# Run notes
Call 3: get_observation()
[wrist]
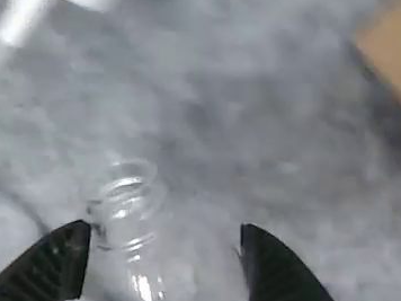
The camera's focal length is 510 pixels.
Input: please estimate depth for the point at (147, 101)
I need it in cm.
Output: 11.9 cm
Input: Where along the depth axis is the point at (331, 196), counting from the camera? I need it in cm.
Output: 13.4 cm
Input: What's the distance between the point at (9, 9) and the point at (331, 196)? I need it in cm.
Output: 9.0 cm
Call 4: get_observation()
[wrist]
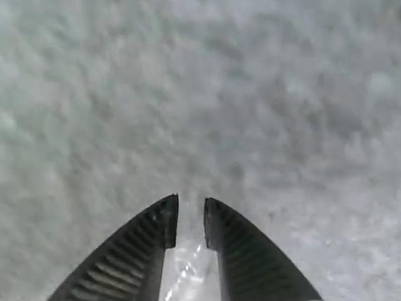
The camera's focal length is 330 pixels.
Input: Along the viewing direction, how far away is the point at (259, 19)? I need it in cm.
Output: 10.4 cm
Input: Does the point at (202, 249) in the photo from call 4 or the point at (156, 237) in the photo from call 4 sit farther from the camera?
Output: the point at (202, 249) in the photo from call 4
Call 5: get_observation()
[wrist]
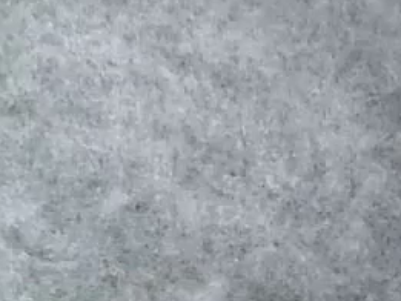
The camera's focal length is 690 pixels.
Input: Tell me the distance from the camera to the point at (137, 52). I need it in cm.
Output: 16.0 cm
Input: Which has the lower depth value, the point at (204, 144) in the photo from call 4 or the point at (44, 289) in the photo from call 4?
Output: the point at (204, 144) in the photo from call 4
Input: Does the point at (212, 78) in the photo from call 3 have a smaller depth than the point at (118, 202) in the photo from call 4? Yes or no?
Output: yes
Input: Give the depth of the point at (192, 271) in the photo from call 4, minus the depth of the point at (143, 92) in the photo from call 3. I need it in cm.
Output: 3.1 cm
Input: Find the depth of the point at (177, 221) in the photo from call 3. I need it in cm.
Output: 13.6 cm
